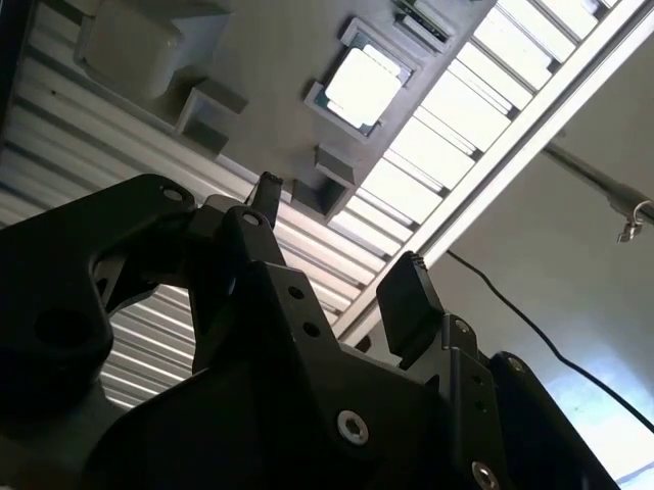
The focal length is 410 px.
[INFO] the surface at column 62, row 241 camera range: 7.2 cm
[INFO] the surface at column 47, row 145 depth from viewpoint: 31.7 cm
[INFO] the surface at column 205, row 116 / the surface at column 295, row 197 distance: 9.0 cm
